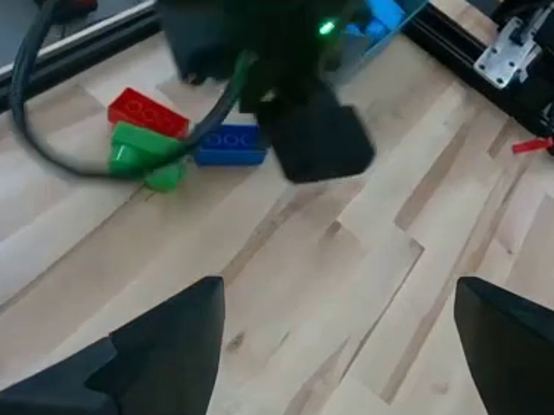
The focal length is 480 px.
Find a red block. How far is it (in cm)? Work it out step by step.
Position in the image: (149, 111)
Opposite edges: (110, 104), (187, 119)
Apparent span = √((187 − 110)² + (119 − 104)²) = 78 px
Real span ≈ 6.7 cm
Depth = focal length × real span ÷ apparent span = 480 × 6.7 ÷ 78 = 41.2 cm
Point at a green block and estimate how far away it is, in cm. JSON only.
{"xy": [139, 159], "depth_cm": 39.6}
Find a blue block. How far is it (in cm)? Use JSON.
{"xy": [229, 144], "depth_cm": 44.0}
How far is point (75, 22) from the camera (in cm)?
157.9
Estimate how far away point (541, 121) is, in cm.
63.2
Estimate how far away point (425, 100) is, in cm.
60.2
